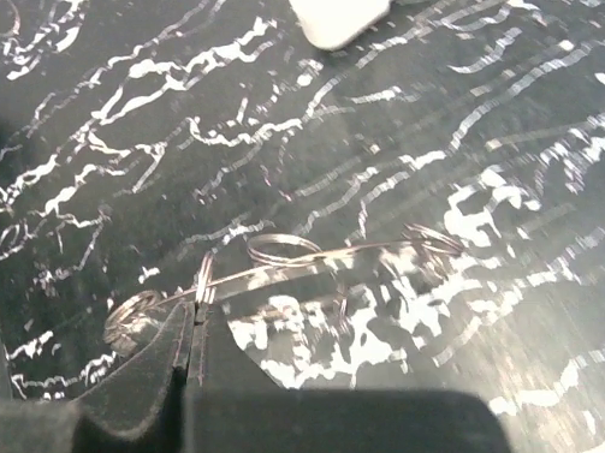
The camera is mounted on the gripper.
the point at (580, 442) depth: 0.257m
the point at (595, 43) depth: 0.306m
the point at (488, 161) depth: 0.303m
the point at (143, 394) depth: 0.076m
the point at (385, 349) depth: 0.289m
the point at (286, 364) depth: 0.300m
